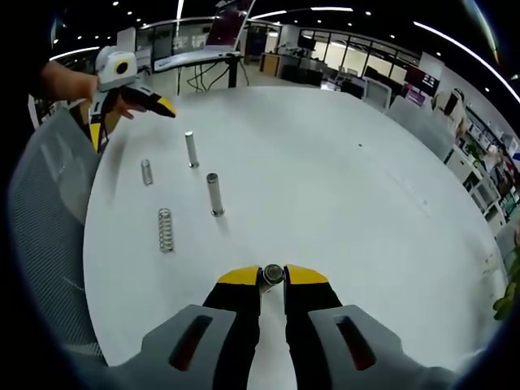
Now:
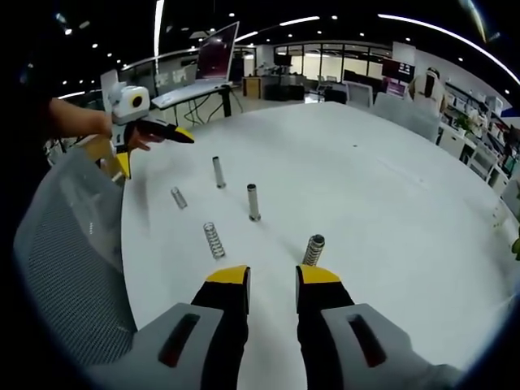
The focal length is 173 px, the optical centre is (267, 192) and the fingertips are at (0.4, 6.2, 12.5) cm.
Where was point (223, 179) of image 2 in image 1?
[196, 158]
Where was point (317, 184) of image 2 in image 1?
[304, 183]
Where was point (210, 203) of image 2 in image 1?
[177, 184]
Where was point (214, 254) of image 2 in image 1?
[163, 246]
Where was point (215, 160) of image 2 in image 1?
[189, 138]
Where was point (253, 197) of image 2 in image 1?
[215, 190]
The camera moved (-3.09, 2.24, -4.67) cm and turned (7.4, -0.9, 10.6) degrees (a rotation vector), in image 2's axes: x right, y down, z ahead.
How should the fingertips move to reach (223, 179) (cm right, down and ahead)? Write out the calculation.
Same point in image 1: (196, 158)
Lens distortion: too large to triangulate
Depth: about 29.5 cm
Right of the camera = (x - centre x) * depth / focal length = (223 - 267) * 29.5 / 173 = -7.5 cm
Down from the camera = (y - centre y) * depth / focal length = (179 - 192) * 29.5 / 173 = -2.2 cm
Offset = (right, down, depth) - fingertips = (-7.5, -2.2, 29.5) - (0.4, 6.2, 12.5) = (-7.9, -8.4, 17.0) cm
Between the fingers? no
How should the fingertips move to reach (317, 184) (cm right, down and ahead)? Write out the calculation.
Same point in image 1: (304, 183)
Lens distortion: small
Without the rotation = (304, 183) rotated by (-7.4, 0.9, -10.6) degrees = (307, 198)
Disparity in y = 198 - 184 = 14 px
Pixels from centre = 198 - 192 = 6 px
Depth = (focal length * move down - pixels from centre * move ahead) / disparity = (173 * 2.24 - 6 * (-4.67)) / 14 = (387.52 - (-28.02)) / 14 = 415.54 / 14 = 29.7 cm
Right of the camera: about 8.9 cm
Down from the camera: about -1.3 cm
Offset = (right, down, depth) - fingertips = (8.9, -1.3, 29.7) - (0.4, 6.2, 12.5) = (8.5, -7.5, 17.2) cm
Between the fingers? no
